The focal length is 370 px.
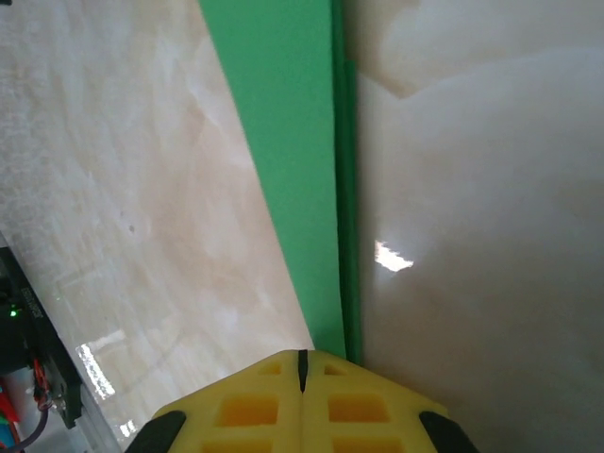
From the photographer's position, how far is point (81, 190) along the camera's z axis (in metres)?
0.197

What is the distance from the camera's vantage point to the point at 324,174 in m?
0.078

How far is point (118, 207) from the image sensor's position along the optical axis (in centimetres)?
16.8

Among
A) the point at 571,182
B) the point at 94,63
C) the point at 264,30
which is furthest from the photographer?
the point at 94,63

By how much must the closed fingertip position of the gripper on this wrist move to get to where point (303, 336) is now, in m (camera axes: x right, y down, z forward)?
(0.000, -0.007, 0.008)

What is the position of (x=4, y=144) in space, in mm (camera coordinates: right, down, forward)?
(-243, -70, 300)

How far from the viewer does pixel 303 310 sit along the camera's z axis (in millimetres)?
91

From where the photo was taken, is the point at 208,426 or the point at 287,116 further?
the point at 287,116

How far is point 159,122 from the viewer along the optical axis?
12.8 centimetres

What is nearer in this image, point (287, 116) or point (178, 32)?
point (287, 116)

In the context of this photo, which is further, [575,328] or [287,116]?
[287,116]

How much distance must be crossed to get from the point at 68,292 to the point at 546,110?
29.3 cm

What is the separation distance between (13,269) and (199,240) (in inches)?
13.56

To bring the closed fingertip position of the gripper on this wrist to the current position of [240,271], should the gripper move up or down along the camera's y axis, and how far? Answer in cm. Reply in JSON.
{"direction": "up", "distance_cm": 2.3}

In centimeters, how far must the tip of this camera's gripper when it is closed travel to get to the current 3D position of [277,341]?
1.8

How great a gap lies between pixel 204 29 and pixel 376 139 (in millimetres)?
63

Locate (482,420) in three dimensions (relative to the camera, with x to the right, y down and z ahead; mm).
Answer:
(35, 37, 71)

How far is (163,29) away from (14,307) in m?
0.334

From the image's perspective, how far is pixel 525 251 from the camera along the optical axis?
60 millimetres

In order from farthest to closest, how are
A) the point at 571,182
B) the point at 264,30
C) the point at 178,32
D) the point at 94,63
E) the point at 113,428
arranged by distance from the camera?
1. the point at 113,428
2. the point at 94,63
3. the point at 178,32
4. the point at 264,30
5. the point at 571,182

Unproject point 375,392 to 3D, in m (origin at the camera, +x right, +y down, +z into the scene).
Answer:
(0.014, 0.031, 0.070)

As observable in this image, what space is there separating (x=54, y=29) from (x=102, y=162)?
0.071m

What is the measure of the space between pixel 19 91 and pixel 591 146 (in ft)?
0.992

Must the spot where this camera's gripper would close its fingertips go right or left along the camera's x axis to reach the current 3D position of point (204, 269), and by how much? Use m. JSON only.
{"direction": "left", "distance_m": 0.034}

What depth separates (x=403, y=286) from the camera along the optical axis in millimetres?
77

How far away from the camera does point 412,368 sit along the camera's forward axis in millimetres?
79

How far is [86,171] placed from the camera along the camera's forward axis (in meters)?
0.186
